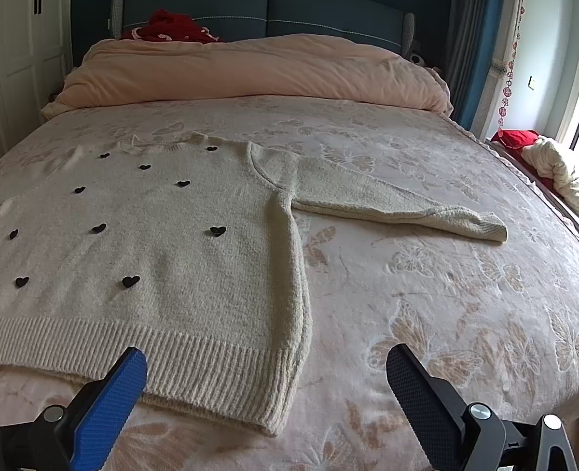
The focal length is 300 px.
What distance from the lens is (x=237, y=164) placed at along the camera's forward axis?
0.526 meters

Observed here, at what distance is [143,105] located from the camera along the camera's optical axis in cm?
87.2

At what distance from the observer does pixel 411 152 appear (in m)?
0.766

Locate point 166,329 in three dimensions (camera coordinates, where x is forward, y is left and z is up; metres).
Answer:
(0.238, 0.108, -0.082)

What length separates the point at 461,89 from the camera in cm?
169.2

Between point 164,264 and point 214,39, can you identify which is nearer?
point 164,264

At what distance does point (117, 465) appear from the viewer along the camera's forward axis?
139 millimetres

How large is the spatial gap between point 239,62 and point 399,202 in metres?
0.849

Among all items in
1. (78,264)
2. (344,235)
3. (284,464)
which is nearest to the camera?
(284,464)

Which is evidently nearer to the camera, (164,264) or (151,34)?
(164,264)

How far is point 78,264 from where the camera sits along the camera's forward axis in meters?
0.284

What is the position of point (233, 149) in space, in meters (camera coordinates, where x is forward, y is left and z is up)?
(0.576, 0.110, 0.173)

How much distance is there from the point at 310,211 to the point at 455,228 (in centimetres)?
24.7

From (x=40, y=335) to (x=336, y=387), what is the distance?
0.931 feet

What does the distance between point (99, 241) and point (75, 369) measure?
0.181m

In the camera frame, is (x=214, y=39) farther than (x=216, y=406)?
Yes

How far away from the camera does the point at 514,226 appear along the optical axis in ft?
1.752

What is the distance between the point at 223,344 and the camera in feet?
0.775

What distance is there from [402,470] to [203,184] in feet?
1.480

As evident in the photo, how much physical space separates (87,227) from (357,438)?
0.402 meters

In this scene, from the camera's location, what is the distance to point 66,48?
1.458 m

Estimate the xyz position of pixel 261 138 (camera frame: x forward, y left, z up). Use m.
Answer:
(0.654, 0.061, 0.221)

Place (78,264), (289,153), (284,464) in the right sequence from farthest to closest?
(289,153), (78,264), (284,464)
